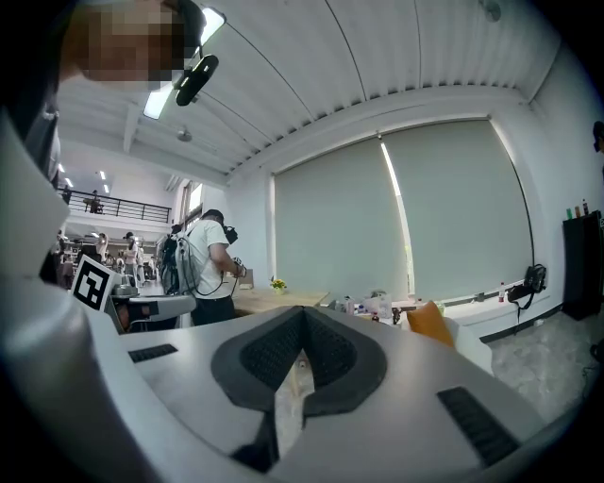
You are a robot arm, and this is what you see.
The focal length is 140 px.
Can you measure the point at x=314, y=215 to the point at x=236, y=308, in m? Leave out the unit. 1.42
Can you measure the point at x=345, y=254 to the point at x=343, y=136, in m? Leave out the unit. 1.53
Can you measure the point at x=342, y=207 to the point at x=316, y=203, in m? Leave out the unit. 0.36
Compute the depth of the point at x=220, y=208 in camera coordinates. Use m. Leave out the unit. 2.83
Tell me how far into the scene the point at x=343, y=136 sits, measured from the camera. Use m. Leave out the unit. 1.61
What distance separates the point at x=314, y=215 from the camera, in m? Leave out the unit. 1.91
What's the camera's distance to the point at x=345, y=254, in m? Leave out the unit. 1.68
Would you say the point at x=316, y=203 or the point at x=236, y=308 is farther from the camera? point at x=316, y=203
